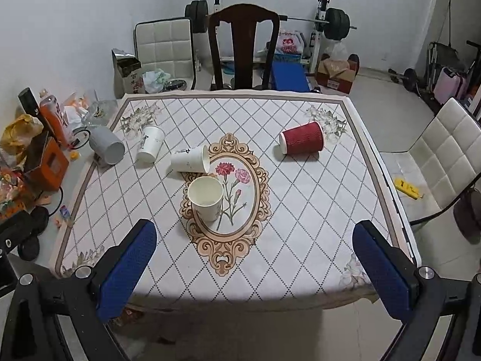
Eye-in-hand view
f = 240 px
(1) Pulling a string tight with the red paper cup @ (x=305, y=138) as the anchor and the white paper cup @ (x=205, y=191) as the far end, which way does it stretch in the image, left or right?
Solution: left
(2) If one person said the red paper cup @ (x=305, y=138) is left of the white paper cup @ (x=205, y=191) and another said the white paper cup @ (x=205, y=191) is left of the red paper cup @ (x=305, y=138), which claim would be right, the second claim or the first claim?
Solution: the second claim
